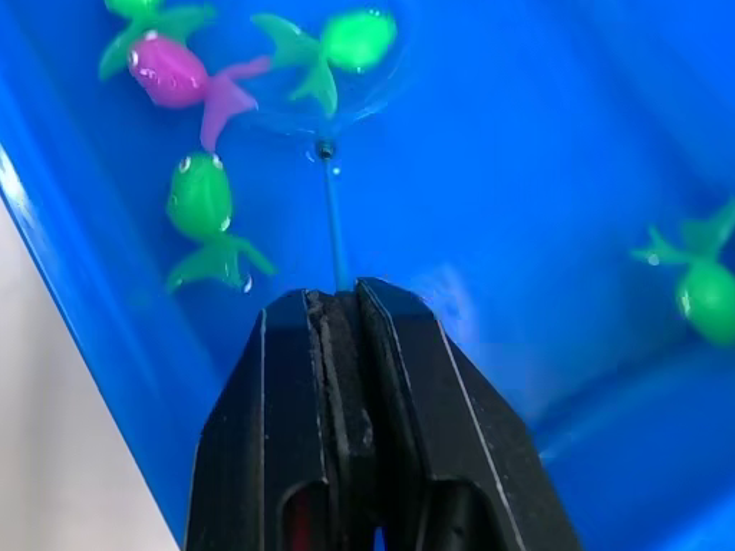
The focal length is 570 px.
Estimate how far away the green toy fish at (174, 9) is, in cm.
15.8
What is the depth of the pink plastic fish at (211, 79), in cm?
15.3
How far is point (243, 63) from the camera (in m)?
0.162
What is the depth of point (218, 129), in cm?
15.6
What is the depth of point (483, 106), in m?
0.170
